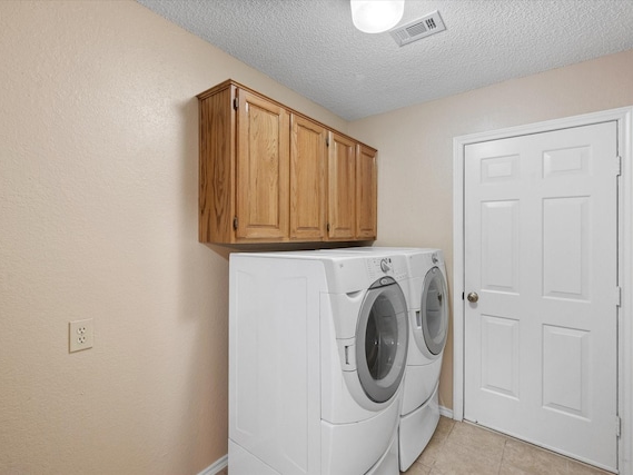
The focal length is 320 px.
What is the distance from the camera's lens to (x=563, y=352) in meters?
2.09

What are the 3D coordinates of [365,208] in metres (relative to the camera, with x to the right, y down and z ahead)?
(0.41, -0.24, 2.73)

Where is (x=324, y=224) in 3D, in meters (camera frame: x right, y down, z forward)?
(0.05, -0.09, 2.25)

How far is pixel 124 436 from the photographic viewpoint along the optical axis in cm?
150

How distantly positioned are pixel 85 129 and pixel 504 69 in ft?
7.92

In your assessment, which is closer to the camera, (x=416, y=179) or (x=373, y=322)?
(x=373, y=322)

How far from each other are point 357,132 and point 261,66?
46.6 inches

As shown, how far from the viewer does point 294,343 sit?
1517 millimetres

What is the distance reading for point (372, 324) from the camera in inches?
65.0

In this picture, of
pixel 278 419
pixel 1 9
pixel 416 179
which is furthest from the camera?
pixel 416 179

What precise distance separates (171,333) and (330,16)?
1.80m

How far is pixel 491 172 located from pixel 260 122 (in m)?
1.66

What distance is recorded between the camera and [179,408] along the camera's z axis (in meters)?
1.73

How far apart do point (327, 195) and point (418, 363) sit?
1.24 m

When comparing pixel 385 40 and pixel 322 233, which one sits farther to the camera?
pixel 322 233

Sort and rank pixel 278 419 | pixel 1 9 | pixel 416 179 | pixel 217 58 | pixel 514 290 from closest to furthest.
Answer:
1. pixel 1 9
2. pixel 278 419
3. pixel 217 58
4. pixel 514 290
5. pixel 416 179

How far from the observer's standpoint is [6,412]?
1.17 metres

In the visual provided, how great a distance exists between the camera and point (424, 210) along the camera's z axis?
8.60ft

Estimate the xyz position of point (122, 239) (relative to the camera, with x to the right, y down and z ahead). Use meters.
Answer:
(-0.89, 0.01, 1.49)

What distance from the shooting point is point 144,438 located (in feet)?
5.16

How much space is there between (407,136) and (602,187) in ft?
4.36

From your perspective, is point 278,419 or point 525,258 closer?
point 278,419

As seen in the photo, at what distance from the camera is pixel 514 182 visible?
2.24m
